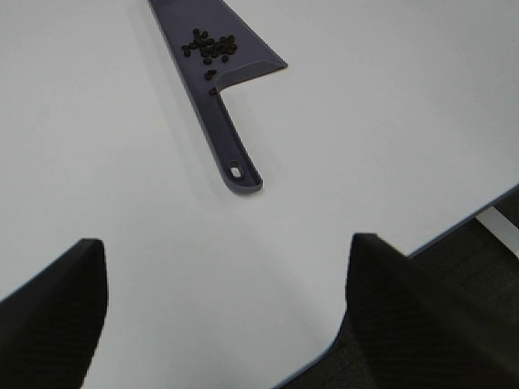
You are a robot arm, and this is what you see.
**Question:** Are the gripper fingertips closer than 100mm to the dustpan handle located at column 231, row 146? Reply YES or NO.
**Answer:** NO

